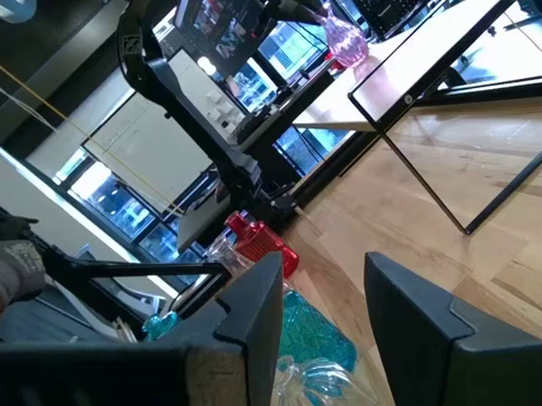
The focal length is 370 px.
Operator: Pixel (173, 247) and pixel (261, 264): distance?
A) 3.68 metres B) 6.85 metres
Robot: A)
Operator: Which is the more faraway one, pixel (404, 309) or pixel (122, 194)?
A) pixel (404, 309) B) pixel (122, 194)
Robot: B)
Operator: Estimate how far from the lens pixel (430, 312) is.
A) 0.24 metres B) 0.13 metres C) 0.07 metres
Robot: C)
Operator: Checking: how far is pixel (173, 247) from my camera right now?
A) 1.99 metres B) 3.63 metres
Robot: B)
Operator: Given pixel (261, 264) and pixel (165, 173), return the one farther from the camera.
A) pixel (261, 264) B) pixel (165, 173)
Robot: B)
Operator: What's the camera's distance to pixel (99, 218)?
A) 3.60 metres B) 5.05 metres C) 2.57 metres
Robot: A)
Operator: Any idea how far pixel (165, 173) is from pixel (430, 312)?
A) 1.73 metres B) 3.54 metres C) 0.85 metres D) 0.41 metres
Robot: B)
